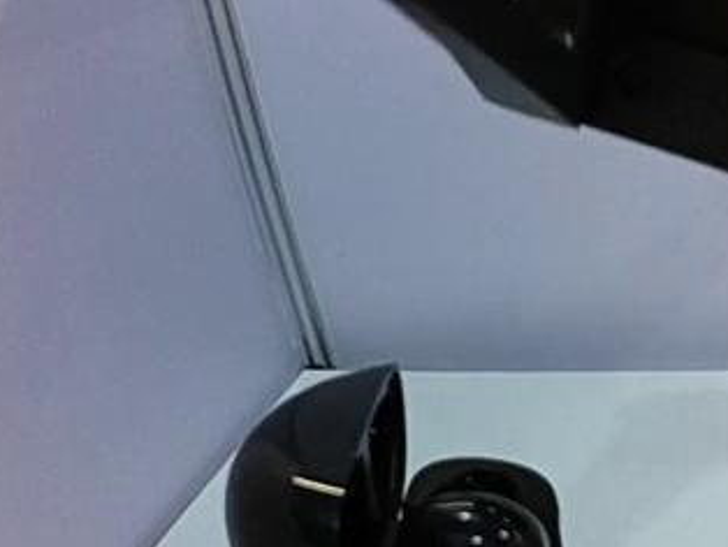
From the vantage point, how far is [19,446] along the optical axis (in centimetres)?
62.6

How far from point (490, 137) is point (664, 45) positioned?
711mm

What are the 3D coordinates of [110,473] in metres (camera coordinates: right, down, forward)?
(-0.247, 0.190, 0.720)

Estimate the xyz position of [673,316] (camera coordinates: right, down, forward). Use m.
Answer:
(0.342, 0.048, 0.827)

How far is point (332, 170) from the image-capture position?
3.050ft

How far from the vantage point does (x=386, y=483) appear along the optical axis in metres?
0.089

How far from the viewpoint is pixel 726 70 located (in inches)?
4.81

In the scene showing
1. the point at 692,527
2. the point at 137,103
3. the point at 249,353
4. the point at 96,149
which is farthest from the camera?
the point at 249,353

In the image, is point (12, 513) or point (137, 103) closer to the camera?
point (12, 513)

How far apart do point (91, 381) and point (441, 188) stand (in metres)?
0.430

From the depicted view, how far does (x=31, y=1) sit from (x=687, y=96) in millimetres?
672

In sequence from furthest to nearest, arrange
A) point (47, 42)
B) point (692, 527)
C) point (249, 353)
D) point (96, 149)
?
1. point (249, 353)
2. point (96, 149)
3. point (47, 42)
4. point (692, 527)

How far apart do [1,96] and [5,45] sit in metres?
0.046

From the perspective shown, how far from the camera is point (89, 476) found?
69.5 cm

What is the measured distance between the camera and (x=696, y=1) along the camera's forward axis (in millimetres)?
122

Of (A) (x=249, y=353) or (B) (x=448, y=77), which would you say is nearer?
(B) (x=448, y=77)

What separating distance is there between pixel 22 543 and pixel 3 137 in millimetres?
344

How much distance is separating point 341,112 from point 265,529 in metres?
0.838

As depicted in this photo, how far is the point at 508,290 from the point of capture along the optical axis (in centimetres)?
90.3

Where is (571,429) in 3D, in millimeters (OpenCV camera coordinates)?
(203, 155, 749)

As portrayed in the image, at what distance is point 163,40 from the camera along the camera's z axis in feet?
2.688

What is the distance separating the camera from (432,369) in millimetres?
1003

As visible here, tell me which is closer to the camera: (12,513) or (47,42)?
(12,513)
